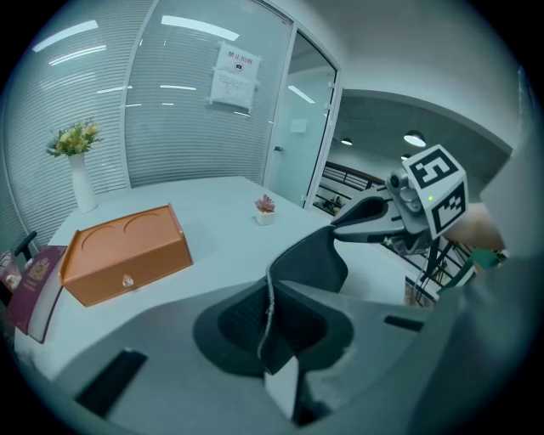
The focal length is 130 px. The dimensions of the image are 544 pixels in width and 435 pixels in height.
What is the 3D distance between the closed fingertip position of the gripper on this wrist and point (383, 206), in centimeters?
17.1

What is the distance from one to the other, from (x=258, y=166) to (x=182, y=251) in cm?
111.9

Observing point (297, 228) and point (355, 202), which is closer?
point (355, 202)

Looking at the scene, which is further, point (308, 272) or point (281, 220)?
point (281, 220)

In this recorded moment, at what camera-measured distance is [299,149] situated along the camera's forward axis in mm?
1896

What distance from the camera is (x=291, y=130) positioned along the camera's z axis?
1.907m

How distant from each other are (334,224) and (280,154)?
230.2 cm

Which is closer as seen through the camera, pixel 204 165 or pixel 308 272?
pixel 308 272

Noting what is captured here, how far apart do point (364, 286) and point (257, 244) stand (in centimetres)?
27.5

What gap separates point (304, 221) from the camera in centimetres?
45.6

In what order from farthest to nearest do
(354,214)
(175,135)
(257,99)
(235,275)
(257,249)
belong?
(257,99) → (175,135) → (257,249) → (235,275) → (354,214)

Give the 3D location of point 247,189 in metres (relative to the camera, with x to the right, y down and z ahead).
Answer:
(-0.116, -0.144, 0.652)

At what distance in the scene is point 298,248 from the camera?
143 mm

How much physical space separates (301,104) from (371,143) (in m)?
4.011

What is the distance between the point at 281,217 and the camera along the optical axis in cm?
45.2

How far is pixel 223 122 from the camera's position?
767 mm

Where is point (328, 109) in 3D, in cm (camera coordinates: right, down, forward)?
(82.8, -153.7, 139.7)

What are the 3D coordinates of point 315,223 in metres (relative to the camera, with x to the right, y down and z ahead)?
(0.170, 0.021, 0.459)

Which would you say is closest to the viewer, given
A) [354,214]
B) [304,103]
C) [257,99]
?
[354,214]

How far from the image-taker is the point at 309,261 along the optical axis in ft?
0.496

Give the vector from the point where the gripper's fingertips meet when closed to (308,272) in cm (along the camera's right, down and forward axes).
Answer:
(4.1, 1.5, 3.9)

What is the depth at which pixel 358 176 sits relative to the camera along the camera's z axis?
61.67 inches

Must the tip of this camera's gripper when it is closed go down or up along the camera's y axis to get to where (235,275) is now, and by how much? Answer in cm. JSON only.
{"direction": "down", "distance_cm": 5.7}

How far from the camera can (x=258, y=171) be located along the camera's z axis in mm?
1196

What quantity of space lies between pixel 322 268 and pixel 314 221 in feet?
1.062

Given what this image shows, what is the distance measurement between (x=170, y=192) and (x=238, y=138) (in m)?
0.690

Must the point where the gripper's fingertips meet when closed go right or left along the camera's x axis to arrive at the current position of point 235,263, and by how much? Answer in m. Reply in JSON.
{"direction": "left", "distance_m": 0.079}
